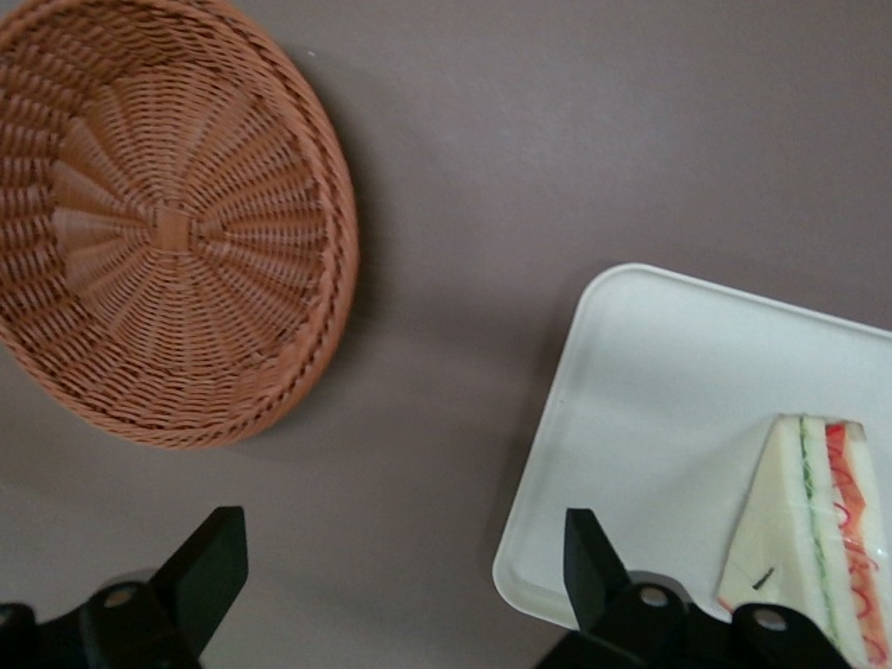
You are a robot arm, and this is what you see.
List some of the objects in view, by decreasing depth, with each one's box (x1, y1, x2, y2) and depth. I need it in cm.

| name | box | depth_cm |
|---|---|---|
| brown wicker basket | [0, 0, 358, 447] | 37.9 |
| white plastic tray | [493, 265, 892, 627] | 35.3 |
| sandwich | [718, 415, 892, 669] | 29.9 |

